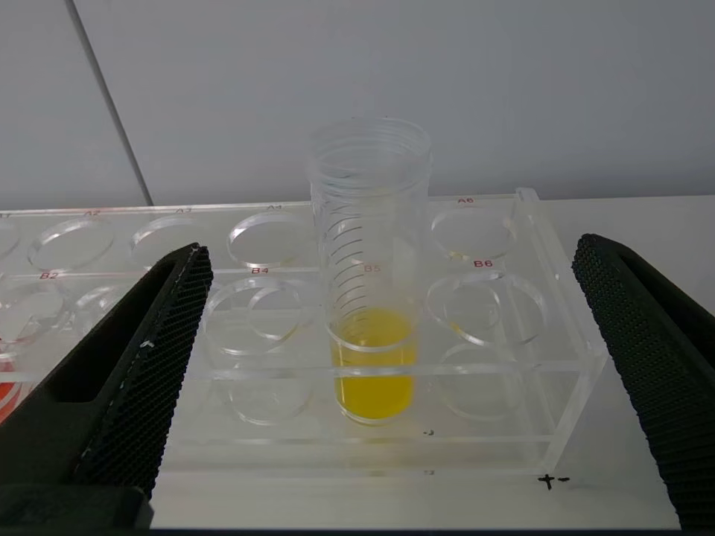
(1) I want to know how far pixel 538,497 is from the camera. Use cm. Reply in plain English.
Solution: The depth of pixel 538,497 is 17.1 centimeters.
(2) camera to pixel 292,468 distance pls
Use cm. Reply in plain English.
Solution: The distance between the lens and pixel 292,468 is 18.2 centimeters.
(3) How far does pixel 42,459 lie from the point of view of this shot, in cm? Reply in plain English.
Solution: The range from the camera to pixel 42,459 is 6.5 centimeters.
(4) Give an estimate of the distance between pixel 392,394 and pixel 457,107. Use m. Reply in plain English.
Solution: Going straight from pixel 392,394 to pixel 457,107 covers 0.190 meters.
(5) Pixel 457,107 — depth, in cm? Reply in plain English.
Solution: In this image, the depth of pixel 457,107 is roughly 28.2 centimeters.
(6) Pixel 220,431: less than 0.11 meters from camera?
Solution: no
